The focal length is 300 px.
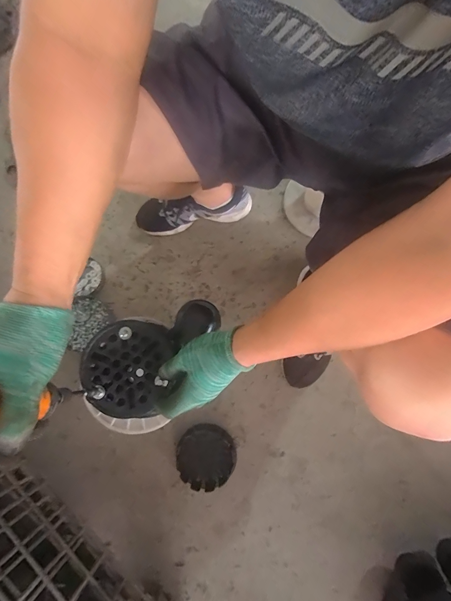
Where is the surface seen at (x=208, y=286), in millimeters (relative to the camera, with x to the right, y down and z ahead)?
(-43, -36, 760)

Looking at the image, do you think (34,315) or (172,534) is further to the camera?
(172,534)

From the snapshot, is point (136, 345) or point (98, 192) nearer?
point (98, 192)

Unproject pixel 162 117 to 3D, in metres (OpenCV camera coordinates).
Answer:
(-0.071, -0.206, 0.341)

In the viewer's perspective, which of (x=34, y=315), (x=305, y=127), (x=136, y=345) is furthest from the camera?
(x=136, y=345)

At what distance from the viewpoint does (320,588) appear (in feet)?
2.097

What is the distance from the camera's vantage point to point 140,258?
78.2 cm

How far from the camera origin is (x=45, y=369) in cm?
24.7

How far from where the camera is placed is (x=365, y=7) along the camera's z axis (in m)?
0.175

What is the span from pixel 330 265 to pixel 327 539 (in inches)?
26.68

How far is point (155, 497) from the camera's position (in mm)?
679

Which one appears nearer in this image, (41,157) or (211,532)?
(41,157)

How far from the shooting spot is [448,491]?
0.638 meters

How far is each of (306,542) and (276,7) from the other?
0.862m

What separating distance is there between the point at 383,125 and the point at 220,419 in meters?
0.639

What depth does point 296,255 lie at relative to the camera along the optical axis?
0.764 meters

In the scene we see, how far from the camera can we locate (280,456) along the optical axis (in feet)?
2.256

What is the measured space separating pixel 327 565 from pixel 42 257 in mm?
806

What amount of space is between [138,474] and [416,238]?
0.728 metres

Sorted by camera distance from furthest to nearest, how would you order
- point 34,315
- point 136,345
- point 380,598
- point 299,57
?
point 380,598 → point 136,345 → point 34,315 → point 299,57

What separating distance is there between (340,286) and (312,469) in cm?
59.5

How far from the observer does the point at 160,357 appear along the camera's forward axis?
43.8 cm

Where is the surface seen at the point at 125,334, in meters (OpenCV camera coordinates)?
(-0.145, 0.050, 0.438)
